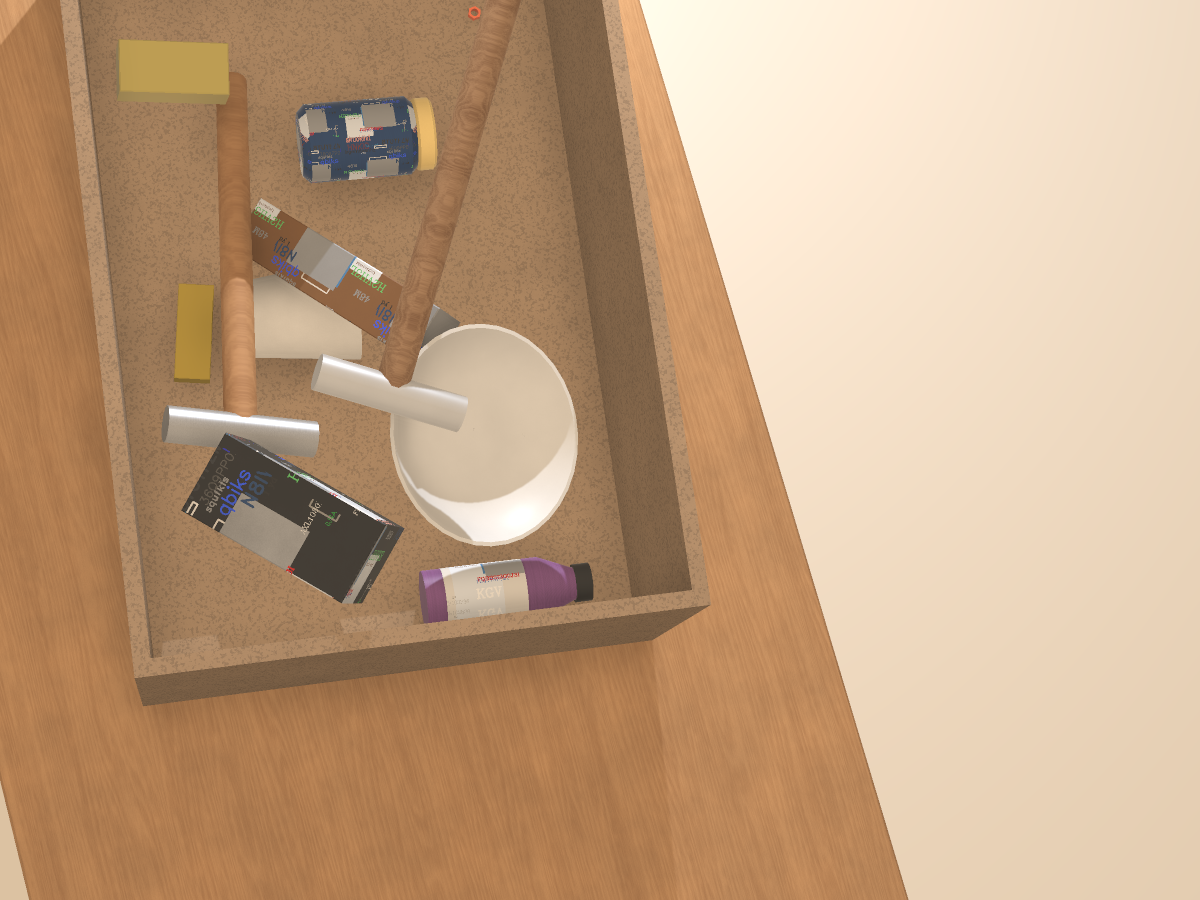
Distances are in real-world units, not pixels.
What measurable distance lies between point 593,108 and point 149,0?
1.264 ft

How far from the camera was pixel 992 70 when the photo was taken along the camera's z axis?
8.750 feet

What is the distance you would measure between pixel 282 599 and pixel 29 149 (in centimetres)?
41.2

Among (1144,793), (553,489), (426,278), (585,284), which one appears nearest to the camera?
(426,278)

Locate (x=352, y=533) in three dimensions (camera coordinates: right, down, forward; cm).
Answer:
(-16.9, 5.7, 157.2)

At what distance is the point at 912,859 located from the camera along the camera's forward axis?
2470mm

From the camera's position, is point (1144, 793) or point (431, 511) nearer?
point (431, 511)

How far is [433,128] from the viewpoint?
1816 millimetres

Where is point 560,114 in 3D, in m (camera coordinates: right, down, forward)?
(-0.033, -0.277, 1.898)

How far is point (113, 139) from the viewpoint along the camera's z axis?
183.2cm

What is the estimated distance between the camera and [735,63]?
2.615m

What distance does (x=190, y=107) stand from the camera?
6.061 feet

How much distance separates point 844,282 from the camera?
258.6cm

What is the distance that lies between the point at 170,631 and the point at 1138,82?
57.28 inches

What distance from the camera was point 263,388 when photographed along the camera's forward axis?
5.948 feet

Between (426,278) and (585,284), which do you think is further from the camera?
(585,284)

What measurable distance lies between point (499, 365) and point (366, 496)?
160 millimetres
